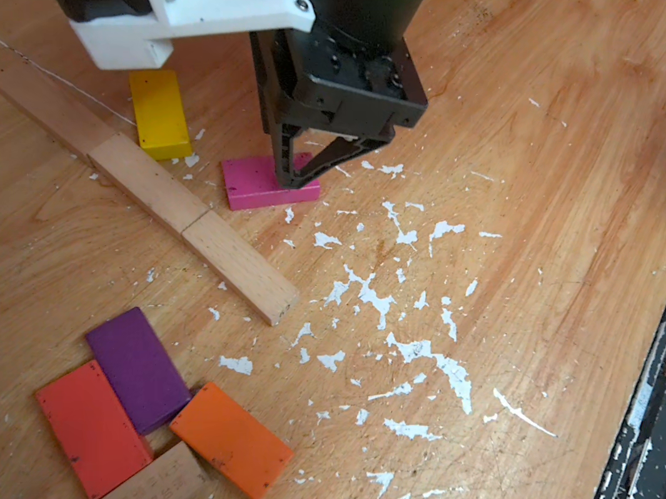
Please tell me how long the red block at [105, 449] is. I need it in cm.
6.1 cm.
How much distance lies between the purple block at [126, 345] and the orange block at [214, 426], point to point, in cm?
6.4 cm.
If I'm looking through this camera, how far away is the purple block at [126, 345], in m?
0.229 m.
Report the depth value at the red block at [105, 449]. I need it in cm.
21.1 cm.
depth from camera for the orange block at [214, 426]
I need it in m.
0.225 m.
